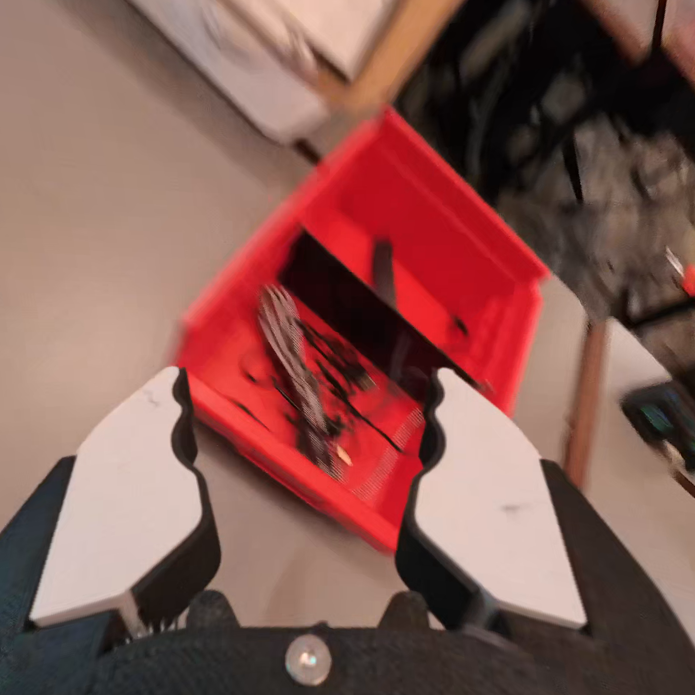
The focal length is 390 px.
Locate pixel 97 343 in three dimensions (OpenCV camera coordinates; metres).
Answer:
(-0.182, -0.001, 0.264)

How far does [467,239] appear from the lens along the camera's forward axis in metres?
0.407

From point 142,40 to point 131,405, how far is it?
1.464ft

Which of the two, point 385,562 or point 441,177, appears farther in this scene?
point 441,177

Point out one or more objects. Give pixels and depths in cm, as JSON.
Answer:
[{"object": "red bin", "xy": [435, 249], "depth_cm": 42.6}]

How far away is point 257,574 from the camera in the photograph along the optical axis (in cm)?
25.6

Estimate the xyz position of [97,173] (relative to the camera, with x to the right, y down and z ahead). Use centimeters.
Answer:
(-20.7, -13.9, 31.5)

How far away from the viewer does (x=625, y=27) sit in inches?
49.21

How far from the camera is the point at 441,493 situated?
0.078 metres

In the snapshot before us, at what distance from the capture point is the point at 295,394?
0.314 metres

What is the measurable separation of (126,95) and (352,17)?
20.6 centimetres

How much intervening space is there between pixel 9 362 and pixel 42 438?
0.055 meters

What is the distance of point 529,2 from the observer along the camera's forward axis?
1339 millimetres

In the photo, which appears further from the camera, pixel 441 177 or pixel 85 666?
pixel 441 177

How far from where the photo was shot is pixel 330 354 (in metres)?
0.356

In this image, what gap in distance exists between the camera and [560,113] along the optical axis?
233.2cm

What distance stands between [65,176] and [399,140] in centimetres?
27.9
